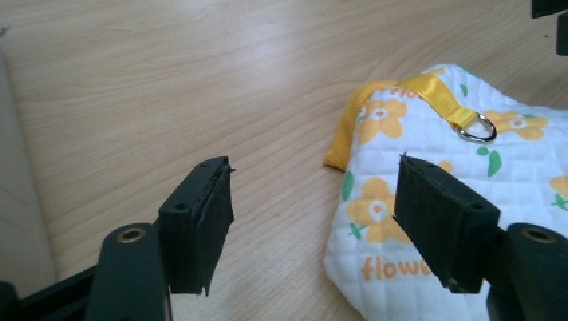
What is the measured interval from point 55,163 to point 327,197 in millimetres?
166

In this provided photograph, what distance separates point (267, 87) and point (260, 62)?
0.03 metres

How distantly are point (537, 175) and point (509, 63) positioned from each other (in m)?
0.18

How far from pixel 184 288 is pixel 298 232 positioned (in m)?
0.10

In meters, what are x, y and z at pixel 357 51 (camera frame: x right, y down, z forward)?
(0.065, -0.098, 0.259)

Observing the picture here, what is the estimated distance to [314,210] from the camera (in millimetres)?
169

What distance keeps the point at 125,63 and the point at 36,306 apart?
0.724ft

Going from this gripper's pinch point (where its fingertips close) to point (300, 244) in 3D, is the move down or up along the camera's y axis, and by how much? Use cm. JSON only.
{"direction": "down", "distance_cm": 3.8}

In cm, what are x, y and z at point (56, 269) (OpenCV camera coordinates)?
(-11.1, 5.3, 14.1)

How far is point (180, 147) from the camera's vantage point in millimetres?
187

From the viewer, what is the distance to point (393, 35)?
0.910 ft

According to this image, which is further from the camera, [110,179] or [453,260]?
[110,179]

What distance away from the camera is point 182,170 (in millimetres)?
178

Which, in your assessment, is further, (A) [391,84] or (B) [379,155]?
(A) [391,84]

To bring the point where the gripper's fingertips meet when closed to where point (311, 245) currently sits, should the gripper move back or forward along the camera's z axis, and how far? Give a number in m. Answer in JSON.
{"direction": "forward", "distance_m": 0.043}

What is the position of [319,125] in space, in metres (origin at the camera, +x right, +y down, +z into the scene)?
(0.025, -0.025, 0.206)

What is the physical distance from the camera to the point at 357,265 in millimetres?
122

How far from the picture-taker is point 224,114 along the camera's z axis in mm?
206

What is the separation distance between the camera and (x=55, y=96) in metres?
0.21

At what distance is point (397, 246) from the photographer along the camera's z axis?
0.12m

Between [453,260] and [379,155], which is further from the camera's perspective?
[379,155]

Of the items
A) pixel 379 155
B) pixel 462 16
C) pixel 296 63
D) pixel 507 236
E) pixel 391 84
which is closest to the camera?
pixel 507 236

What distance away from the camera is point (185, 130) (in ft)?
0.64

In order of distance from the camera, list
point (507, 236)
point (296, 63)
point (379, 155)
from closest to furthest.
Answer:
1. point (507, 236)
2. point (379, 155)
3. point (296, 63)

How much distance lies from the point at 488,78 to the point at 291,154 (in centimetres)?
19.4

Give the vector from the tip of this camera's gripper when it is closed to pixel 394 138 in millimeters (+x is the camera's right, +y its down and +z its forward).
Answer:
(43, -18, 26)

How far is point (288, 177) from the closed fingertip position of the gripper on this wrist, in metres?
0.07
